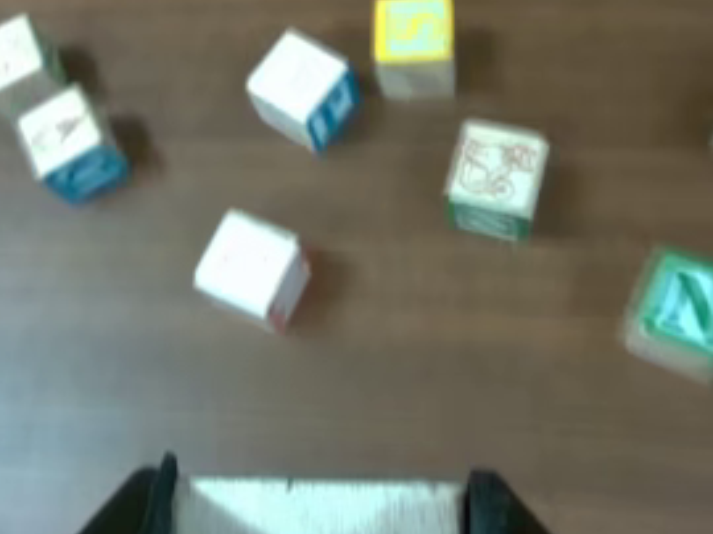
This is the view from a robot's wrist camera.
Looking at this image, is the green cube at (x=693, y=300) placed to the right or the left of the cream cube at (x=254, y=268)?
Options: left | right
right
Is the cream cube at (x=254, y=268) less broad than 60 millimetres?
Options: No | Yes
Yes
